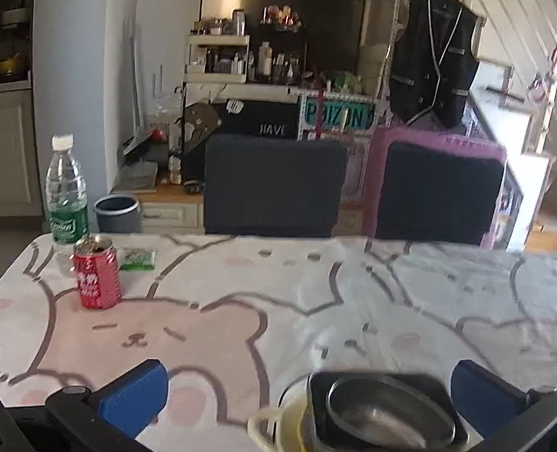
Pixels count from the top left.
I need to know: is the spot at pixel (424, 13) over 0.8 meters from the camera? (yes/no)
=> Yes
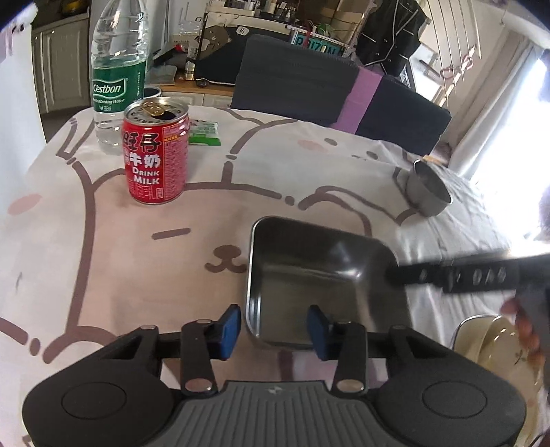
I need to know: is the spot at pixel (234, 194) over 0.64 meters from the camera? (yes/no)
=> No
